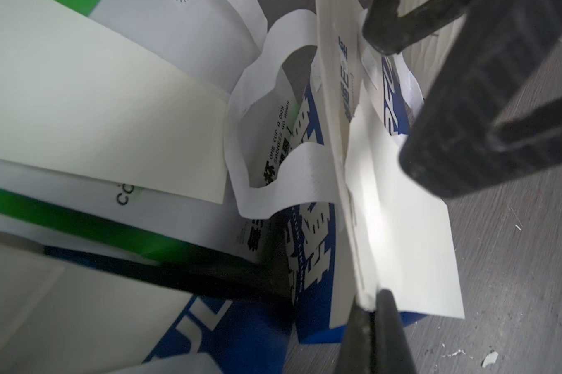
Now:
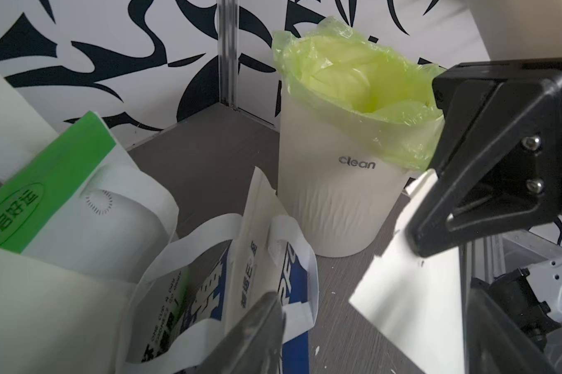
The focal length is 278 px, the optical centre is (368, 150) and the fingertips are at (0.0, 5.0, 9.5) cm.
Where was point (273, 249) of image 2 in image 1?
[368, 61]
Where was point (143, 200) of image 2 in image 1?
out of view
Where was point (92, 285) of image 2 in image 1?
[184, 81]
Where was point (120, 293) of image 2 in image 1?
[217, 96]
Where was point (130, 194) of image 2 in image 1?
out of view
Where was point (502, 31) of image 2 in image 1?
out of view
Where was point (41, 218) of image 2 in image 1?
out of view
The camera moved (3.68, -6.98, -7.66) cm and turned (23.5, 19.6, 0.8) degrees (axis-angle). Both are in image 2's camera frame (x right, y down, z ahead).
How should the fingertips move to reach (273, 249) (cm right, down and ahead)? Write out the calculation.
Match in image 1: (368, 61)
Lens distortion: small, but non-square pixels can throw off triangulation
Depth ≈ 25.9 cm
Right of the camera ≈ -8.8 cm
Down from the camera ≈ 8.7 cm
From the fingertips = (right, down, depth) − fingertips = (-8.8, 8.7, 25.9) − (0.0, 5.0, 9.5) = (-8.8, 3.7, 16.4) cm
Between the fingers? no
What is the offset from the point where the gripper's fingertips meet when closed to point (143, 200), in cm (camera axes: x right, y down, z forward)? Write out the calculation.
Match in image 1: out of view, so can't triangulate
Depth ≈ 24.3 cm
Right of the camera ≈ -19.8 cm
Down from the camera ≈ 4.1 cm
From the fingertips = (right, down, depth) − fingertips = (-19.8, 4.1, 24.3) − (0.0, 5.0, 9.5) = (-19.8, -0.9, 14.8) cm
Between the fingers? no
